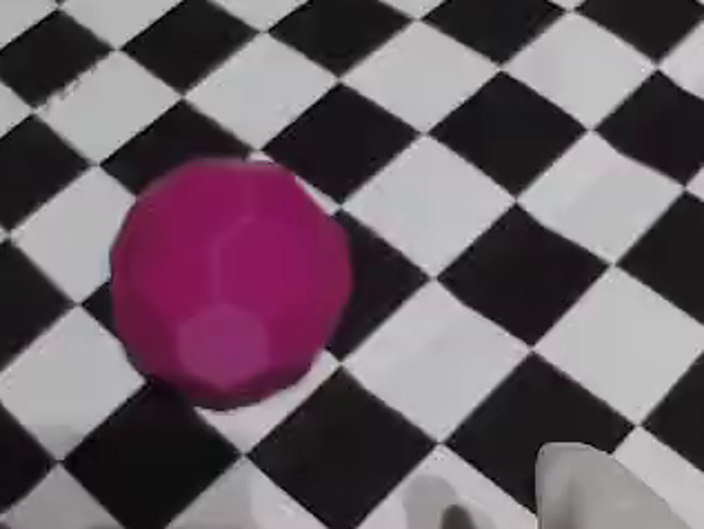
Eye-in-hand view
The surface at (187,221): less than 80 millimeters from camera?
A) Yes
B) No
B)
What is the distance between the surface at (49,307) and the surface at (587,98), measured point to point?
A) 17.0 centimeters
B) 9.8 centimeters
B)
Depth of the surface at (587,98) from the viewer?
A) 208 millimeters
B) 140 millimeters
A)
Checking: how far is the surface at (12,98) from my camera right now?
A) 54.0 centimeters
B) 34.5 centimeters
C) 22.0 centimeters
C)
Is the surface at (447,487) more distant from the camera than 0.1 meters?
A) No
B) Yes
B)
